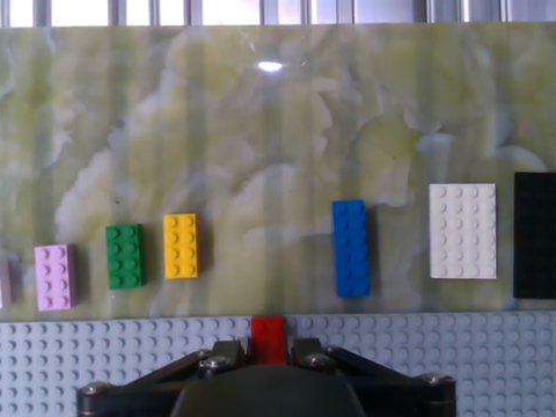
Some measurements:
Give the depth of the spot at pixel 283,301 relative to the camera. 26.9 cm.
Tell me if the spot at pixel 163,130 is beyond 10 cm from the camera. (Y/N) Y.
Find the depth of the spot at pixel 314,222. 27.0 cm.
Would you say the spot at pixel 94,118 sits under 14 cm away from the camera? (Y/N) N.
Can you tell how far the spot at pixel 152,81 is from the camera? 27.3 cm.
